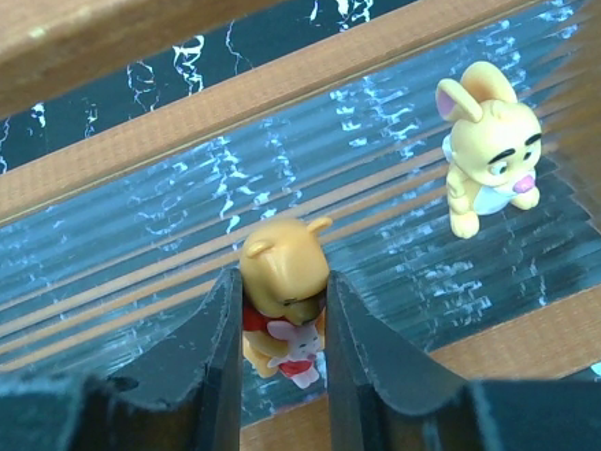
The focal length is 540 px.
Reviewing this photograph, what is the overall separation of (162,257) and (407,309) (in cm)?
16.4

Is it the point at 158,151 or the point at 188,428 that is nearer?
the point at 188,428

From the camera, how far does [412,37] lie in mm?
212

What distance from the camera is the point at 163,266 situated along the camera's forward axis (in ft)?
1.175

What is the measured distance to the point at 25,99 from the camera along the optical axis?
55 mm

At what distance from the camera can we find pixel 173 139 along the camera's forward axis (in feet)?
0.696

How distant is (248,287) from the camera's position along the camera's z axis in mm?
138

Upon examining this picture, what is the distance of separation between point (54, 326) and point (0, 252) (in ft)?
0.253

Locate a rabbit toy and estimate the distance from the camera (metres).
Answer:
[486,148], 0.142 metres

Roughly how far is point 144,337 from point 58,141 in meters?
0.177

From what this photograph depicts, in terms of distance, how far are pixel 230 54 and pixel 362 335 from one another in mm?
359

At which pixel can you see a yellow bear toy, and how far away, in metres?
(285,292), 0.133 metres

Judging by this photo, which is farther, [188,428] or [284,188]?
[284,188]

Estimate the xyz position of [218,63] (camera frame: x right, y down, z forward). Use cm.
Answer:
(-6.4, -12.6, 41.4)

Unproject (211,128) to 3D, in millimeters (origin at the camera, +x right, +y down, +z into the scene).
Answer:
(-36, -39, 213)

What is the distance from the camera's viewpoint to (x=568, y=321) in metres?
0.157

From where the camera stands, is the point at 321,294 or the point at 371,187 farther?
the point at 371,187

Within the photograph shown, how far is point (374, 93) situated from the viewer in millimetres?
380

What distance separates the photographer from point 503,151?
0.141 m
